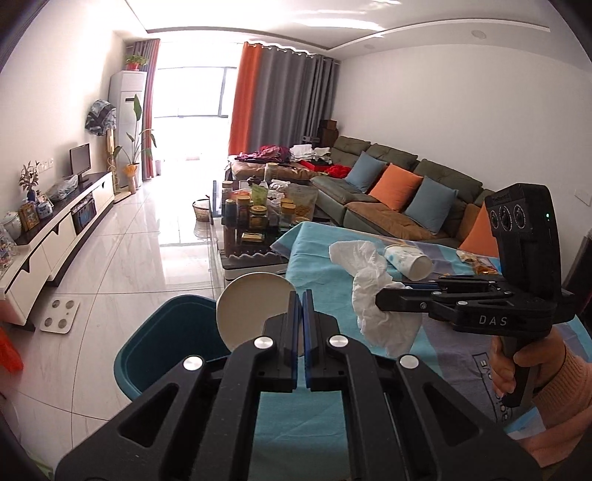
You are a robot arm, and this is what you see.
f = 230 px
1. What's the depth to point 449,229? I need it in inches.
56.0
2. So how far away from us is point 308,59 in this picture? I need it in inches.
108.6
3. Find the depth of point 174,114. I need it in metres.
2.940
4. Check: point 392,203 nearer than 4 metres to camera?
yes
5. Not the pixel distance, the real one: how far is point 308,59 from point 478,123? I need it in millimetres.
2725
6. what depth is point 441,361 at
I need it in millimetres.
224
